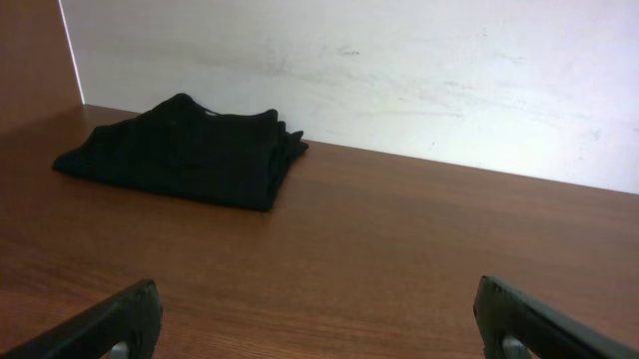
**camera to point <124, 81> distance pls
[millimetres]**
644 millimetres, roughly.

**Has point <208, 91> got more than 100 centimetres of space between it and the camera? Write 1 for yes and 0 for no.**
0

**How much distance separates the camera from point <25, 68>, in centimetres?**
Somewhere near 55.4 centimetres.

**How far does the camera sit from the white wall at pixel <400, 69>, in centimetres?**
Maybe 56.1 centimetres.

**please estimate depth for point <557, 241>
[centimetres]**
I'd estimate 44.0 centimetres.

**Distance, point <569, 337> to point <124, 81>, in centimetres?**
approx 76.6 centimetres

